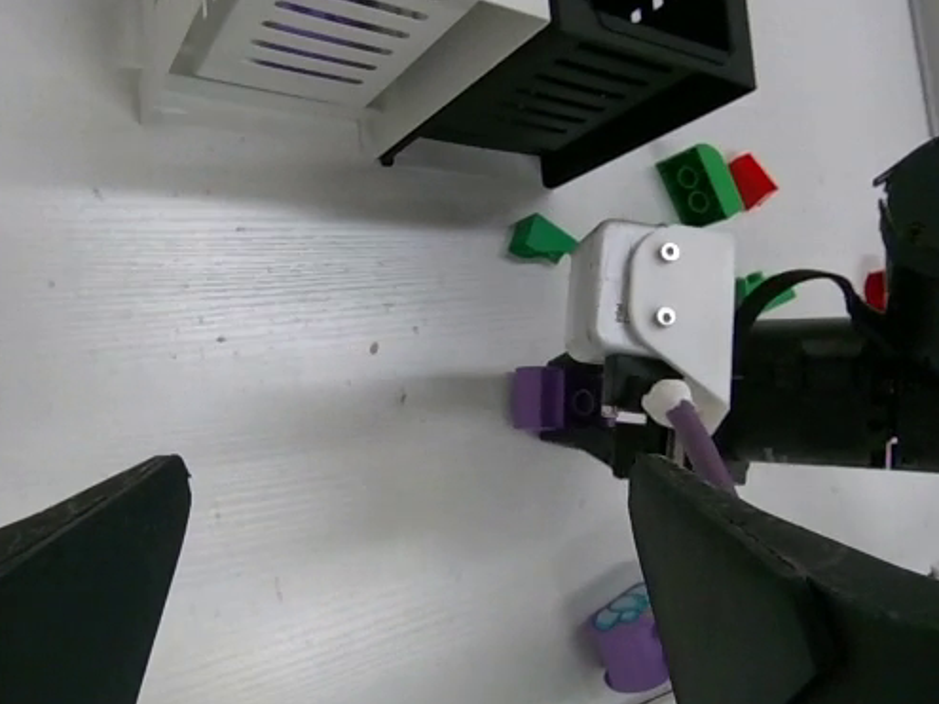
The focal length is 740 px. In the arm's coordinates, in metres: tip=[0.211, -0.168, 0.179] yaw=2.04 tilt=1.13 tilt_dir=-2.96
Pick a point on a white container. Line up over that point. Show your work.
White container: at (365, 23)
Spot straight below the gripper: (201, 491)
Offset right in the picture ≈ 0.030 m
Offset up in the picture ≈ 0.163 m
Picture right, in the arm's axes = (cos(yaw), sin(yaw)) = (cos(2.04), sin(2.04)) = (-0.452, 0.892)
Picture up, in the arm's axes = (-sin(yaw), cos(yaw)) = (-0.892, -0.452)
Move = offset right × picture right + offset up × picture up = 0.030 × (-0.452, 0.892) + 0.163 × (-0.892, -0.452) = (-0.159, -0.047) m
Goal = tip + move = (0.211, -0.168) + (-0.159, -0.047) = (0.052, -0.215) m
Distance to move = √((-0.159)² + (-0.047)²) = 0.166 m
Lined up to begin with (within 0.02 m)? 0.166 ≥ 0.02, so no
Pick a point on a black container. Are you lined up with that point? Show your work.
Black container: at (644, 48)
Spot straight below the gripper: (201, 491)
Offset right in the picture ≈ 0.119 m
Offset up in the picture ≈ 0.155 m
Picture right, in the arm's axes = (cos(yaw), sin(yaw)) = (cos(2.04), sin(2.04)) = (-0.452, 0.892)
Picture up, in the arm's axes = (-sin(yaw), cos(yaw)) = (-0.892, -0.452)
Move = offset right × picture right + offset up × picture up = 0.119 × (-0.452, 0.892) + 0.155 × (-0.892, -0.452) = (-0.192, 0.036) m
Goal = tip + move = (0.211, -0.168) + (-0.192, 0.036) = (0.019, -0.132) m
Distance to move = √((-0.192)² + 0.036²) = 0.195 m
Lined up (within 0.02 m)? 0.195 ≥ 0.02, so no
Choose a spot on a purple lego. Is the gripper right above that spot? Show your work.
Purple lego: at (626, 634)
Spot straight below the gripper: (201, 491)
Offset right in the picture ≈ 0.204 m
Offset up in the picture ≈ -0.070 m
Picture right, in the arm's axes = (cos(yaw), sin(yaw)) = (cos(2.04), sin(2.04)) = (-0.452, 0.892)
Picture up, in the arm's axes = (-sin(yaw), cos(yaw)) = (-0.892, -0.452)
Move = offset right × picture right + offset up × picture up = 0.204 × (-0.452, 0.892) + (-0.070) × (-0.892, -0.452) = (-0.030, 0.214) m
Goal = tip + move = (0.211, -0.168) + (-0.030, 0.214) = (0.181, 0.046) m
Distance to move = √((-0.030)² + 0.214²) = 0.216 m
Lined up (within 0.02 m)? 0.216 ≥ 0.02, so no
